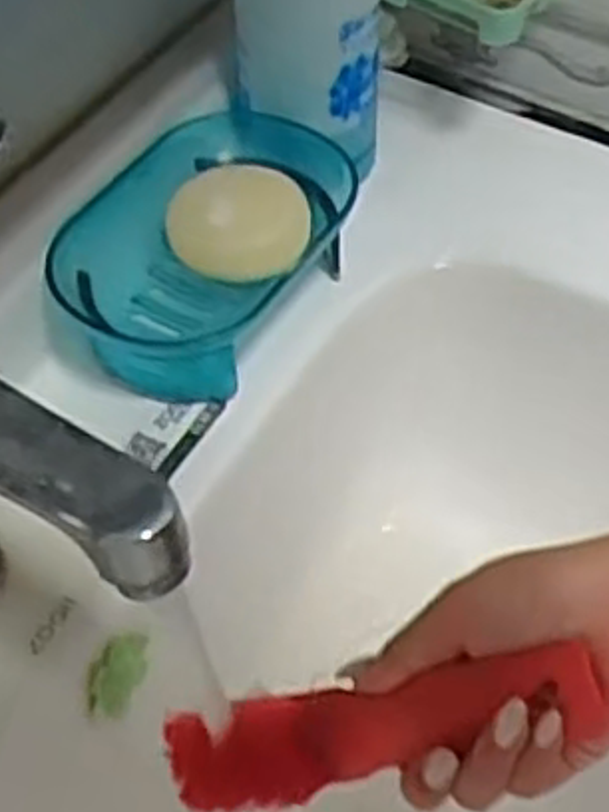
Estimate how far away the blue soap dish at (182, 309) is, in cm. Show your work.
Endpoints: (319, 132), (108, 375)
Physical span ~ 15.1 cm
Apparent span = sqrt((319 - 108)**2 + (375 - 132)**2) = 322 px
Focal length ~ 1220 px
Depth = focal length * physical span / apparent span = 1220 * 15.1 / 322 = 57.2 cm
